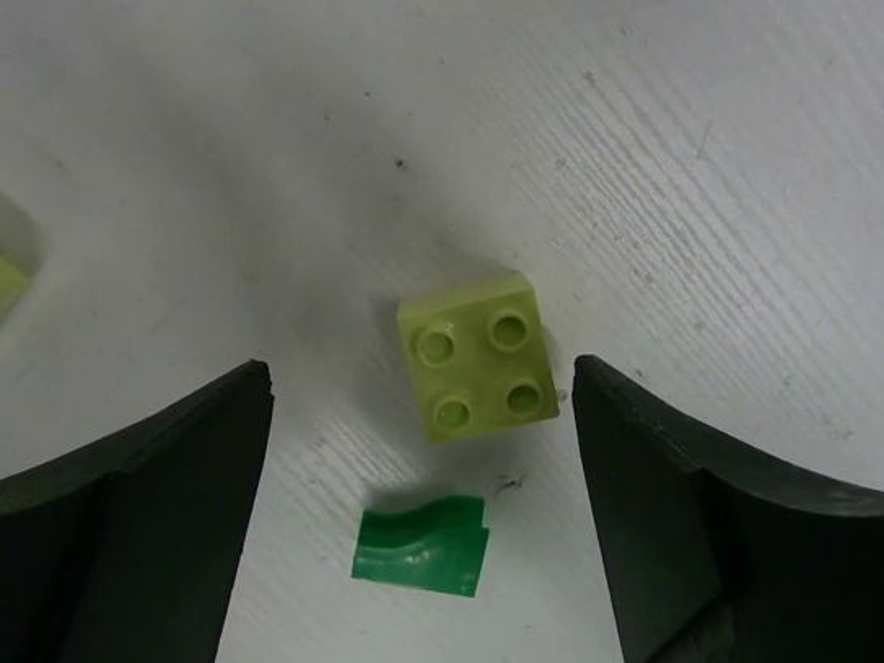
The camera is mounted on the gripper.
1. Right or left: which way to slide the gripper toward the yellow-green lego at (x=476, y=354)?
right
